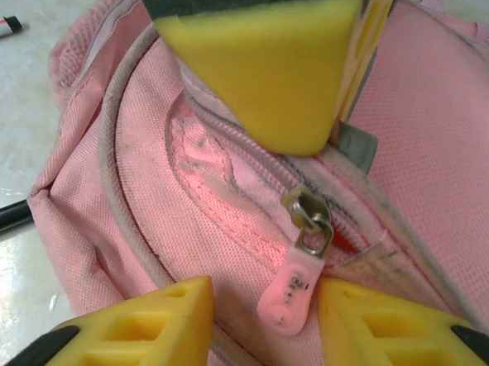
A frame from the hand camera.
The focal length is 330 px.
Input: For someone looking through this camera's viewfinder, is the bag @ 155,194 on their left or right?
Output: left
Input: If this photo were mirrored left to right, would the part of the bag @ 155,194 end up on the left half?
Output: no
